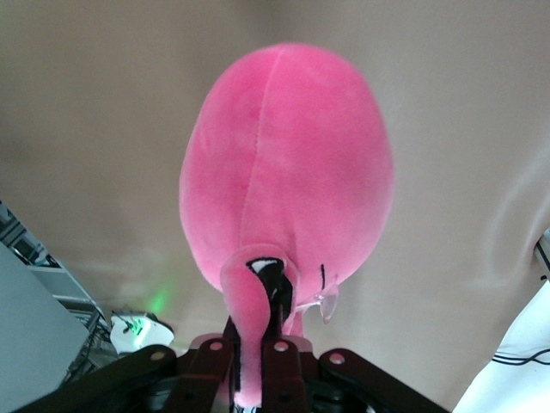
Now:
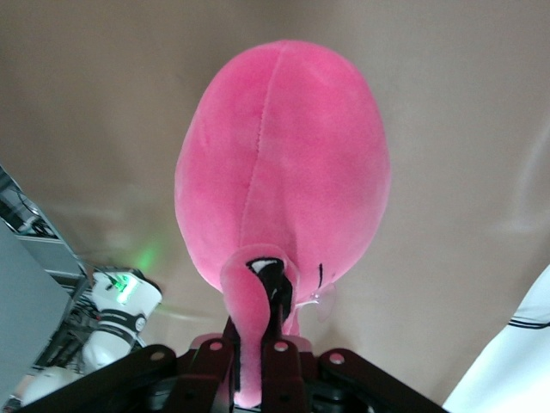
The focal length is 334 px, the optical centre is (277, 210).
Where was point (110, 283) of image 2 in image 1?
[126, 326]
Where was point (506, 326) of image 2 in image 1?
[490, 361]
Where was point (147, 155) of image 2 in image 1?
[159, 225]
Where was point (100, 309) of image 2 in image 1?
[118, 351]
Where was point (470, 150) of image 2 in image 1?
[439, 225]
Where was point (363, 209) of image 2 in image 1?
moved
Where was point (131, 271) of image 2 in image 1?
[145, 314]
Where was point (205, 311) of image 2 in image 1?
hidden
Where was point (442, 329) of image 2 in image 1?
[433, 363]
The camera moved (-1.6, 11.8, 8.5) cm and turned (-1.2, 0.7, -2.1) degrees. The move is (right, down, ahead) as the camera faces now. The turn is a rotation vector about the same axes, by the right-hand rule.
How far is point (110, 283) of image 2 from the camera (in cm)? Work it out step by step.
Match in image 1: (126, 326)
Lens distortion: small
Without the rotation = (126, 326) rotated by (1.2, -0.7, 2.1) degrees = (118, 313)
Parallax in y = 313 − 283 = 30 px
Pixels from centre = 313 − 210 = 103 px
Depth = (focal length × move down − pixels from centre × move ahead) ÷ parallax = (334 × 11.8 − 103 × 8.5) ÷ 30 = (3941.2 − 875.5) ÷ 30 = 3065.7 ÷ 30 = 102.2 cm
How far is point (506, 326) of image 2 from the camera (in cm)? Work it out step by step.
Match in image 1: (490, 361)
Lens distortion: small
Without the rotation = (490, 361) rotated by (1.2, -0.7, 2.1) degrees = (477, 359)
Parallax in y = 359 − 326 = 33 px
Pixels from centre = 359 − 210 = 149 px
Depth = (focal length × move down − pixels from centre × move ahead) ÷ parallax = (334 × 11.8 − 149 × 8.5) ÷ 33 = (3941.2 − 1266.5) ÷ 33 = 2674.7 ÷ 33 = 81.1 cm
